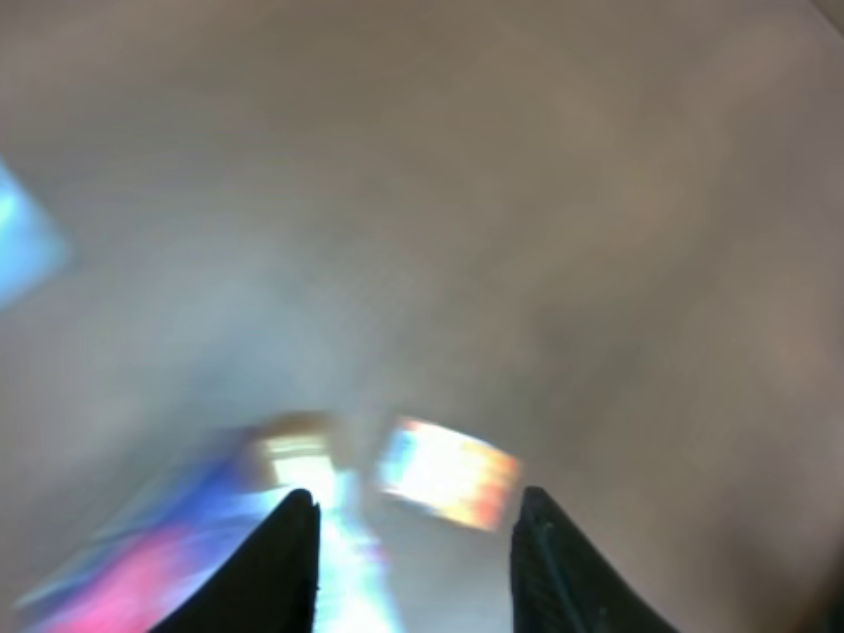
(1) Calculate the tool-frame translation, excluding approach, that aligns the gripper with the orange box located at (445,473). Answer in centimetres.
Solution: right 2.9, down 20.5
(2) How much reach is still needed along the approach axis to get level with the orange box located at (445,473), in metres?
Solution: 0.245
